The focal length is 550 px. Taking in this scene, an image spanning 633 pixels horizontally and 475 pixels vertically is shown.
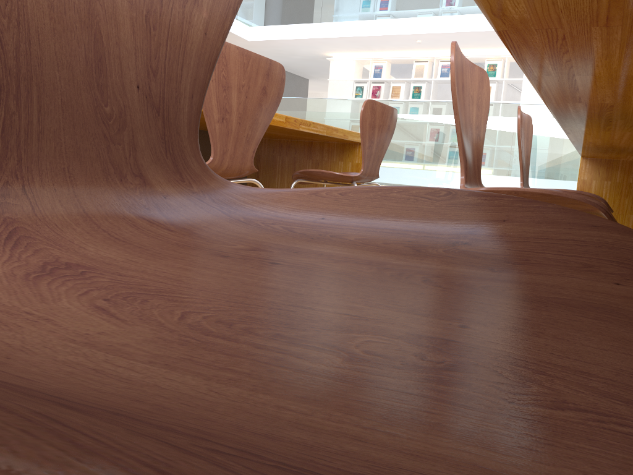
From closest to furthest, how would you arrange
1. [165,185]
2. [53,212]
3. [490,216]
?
[53,212], [165,185], [490,216]

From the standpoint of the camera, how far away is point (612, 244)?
0.30 meters

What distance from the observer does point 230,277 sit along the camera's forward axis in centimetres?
21

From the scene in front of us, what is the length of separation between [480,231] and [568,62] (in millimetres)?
422

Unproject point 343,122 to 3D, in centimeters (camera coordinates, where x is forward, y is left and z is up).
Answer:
(305, -15, 64)

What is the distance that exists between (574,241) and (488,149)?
2599mm

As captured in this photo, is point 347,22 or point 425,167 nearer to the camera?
point 425,167

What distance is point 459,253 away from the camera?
30 cm

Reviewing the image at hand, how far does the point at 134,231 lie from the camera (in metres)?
0.27

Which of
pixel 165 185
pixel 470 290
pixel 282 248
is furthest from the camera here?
pixel 165 185

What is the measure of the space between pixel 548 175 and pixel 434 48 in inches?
245

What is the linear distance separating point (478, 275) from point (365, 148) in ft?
6.55

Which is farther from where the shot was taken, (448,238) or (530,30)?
(530,30)

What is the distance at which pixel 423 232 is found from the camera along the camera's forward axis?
1.12 feet

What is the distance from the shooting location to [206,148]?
2870 millimetres

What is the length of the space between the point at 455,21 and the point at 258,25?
10.6 ft

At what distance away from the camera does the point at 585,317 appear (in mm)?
184

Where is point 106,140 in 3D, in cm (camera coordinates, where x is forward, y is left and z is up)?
(29, 11, 5)

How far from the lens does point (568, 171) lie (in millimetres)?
2627

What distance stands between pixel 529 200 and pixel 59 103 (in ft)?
0.92

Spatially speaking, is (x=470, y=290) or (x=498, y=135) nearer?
(x=470, y=290)

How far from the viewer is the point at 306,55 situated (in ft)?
31.5

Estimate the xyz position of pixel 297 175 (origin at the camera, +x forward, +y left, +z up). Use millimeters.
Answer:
(2316, 80, 262)
